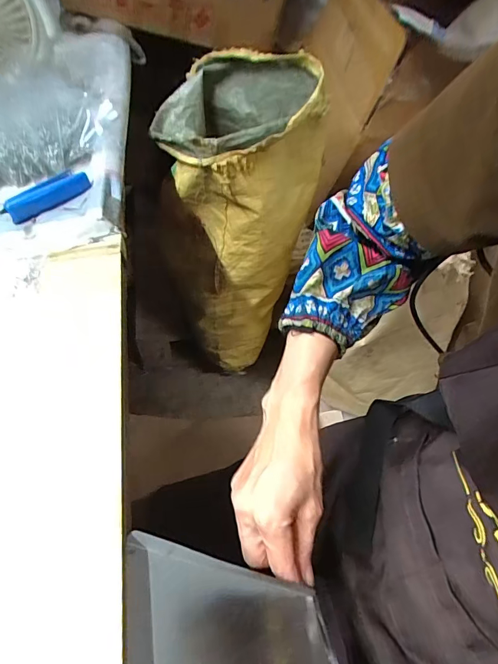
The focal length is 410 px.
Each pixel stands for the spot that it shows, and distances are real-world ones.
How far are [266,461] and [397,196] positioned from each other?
0.223 meters

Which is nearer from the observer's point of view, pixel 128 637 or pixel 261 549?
pixel 128 637

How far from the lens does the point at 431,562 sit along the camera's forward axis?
318 mm

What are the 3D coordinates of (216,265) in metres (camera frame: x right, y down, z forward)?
(-0.068, -0.140, 0.869)

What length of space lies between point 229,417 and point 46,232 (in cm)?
76.3

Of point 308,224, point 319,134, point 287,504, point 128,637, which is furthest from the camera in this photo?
point 308,224

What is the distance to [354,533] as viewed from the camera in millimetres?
417

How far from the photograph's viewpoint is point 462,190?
0.258m

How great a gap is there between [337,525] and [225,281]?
586mm

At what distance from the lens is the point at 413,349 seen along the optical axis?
913mm

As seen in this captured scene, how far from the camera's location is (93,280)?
1.322ft

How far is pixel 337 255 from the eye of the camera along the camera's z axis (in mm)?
357

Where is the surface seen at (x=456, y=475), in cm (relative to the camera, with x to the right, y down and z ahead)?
(16.7, 11.5, 33.1)

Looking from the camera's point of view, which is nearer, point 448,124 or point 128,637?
point 128,637

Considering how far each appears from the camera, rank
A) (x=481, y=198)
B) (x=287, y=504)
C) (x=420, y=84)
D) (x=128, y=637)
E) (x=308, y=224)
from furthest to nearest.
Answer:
(x=308, y=224) > (x=420, y=84) > (x=287, y=504) > (x=481, y=198) > (x=128, y=637)

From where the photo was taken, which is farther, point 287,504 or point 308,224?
point 308,224

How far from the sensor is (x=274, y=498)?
0.301m

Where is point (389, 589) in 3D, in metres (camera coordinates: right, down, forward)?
(0.130, 0.238, 0.381)

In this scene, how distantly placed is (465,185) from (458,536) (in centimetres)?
25.0

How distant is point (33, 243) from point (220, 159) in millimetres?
347

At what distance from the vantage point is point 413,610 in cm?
34.7

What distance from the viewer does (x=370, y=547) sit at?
0.413m

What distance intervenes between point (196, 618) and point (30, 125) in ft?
1.830
